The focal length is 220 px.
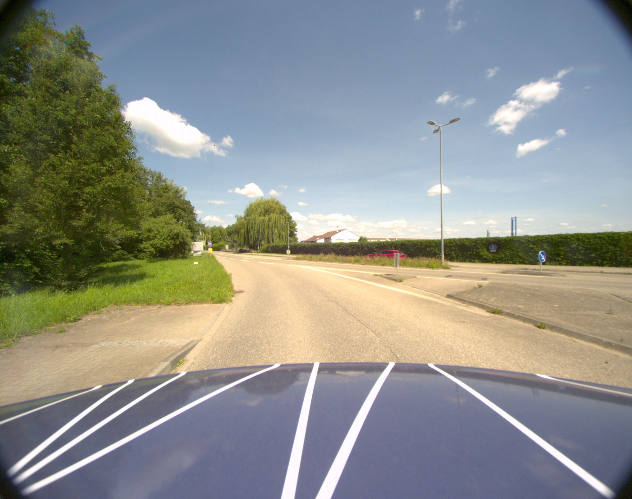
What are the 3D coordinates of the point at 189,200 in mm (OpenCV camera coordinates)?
(-25117, -10079, 43703)

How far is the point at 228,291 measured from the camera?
8.22 metres

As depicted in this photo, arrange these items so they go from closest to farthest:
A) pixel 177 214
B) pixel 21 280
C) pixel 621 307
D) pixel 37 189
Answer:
1. pixel 621 307
2. pixel 37 189
3. pixel 21 280
4. pixel 177 214

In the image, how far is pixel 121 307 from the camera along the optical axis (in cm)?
594

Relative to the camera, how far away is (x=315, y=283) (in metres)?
11.0

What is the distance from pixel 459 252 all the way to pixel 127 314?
25.3 metres

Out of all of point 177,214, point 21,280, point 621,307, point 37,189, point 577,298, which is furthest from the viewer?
point 177,214

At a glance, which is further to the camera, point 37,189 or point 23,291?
point 23,291

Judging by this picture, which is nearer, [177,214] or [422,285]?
[422,285]

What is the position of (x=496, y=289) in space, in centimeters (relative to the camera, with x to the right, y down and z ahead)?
(673, 141, 833)

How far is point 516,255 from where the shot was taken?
19.2 m

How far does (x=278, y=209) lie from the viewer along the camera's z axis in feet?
210

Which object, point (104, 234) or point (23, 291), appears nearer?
point (104, 234)

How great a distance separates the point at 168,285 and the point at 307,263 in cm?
1375

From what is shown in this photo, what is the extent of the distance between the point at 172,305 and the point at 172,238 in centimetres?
2866

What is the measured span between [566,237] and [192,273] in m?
27.2

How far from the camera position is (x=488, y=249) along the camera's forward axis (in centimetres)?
2085

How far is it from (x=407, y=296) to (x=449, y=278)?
5998 millimetres

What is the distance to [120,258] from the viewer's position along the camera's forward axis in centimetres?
3763

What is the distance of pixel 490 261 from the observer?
67.3 feet

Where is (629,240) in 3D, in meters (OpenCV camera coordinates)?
(21.49, -0.79, 15.27)

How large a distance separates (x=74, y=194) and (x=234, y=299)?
24.5 ft

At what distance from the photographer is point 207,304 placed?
6.72 metres
